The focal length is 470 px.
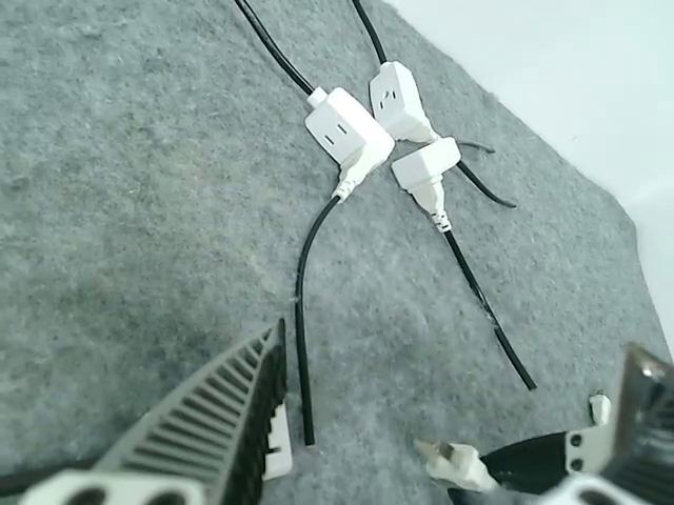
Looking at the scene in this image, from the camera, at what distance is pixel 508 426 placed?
0.999 ft

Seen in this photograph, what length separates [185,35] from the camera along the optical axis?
24.8cm

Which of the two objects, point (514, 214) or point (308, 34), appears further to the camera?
point (514, 214)

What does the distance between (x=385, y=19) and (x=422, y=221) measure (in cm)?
20.4

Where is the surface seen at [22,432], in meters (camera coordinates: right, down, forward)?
(-0.091, 0.053, 0.139)

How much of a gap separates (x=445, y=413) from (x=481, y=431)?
0.109 feet

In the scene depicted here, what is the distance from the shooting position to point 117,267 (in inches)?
6.95

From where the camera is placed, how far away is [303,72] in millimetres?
307

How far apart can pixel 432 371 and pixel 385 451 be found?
63mm

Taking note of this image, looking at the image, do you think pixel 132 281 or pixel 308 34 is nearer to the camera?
pixel 132 281

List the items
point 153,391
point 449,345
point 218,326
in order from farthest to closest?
point 449,345 → point 218,326 → point 153,391

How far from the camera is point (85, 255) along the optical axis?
17.1cm

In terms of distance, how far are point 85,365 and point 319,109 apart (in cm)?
18.3

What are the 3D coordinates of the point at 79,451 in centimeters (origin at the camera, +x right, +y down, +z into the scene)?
(-7.8, 6.1, 14.6)

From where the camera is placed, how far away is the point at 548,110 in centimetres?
54.9

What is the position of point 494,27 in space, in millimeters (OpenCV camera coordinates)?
(154, -218, 459)

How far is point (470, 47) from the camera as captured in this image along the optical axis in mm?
478

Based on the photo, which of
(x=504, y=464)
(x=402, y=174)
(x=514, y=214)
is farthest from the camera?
(x=514, y=214)

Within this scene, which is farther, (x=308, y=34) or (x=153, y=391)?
(x=308, y=34)

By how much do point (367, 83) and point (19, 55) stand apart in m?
0.23

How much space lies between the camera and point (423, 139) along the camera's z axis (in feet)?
1.15

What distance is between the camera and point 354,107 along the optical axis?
0.904ft
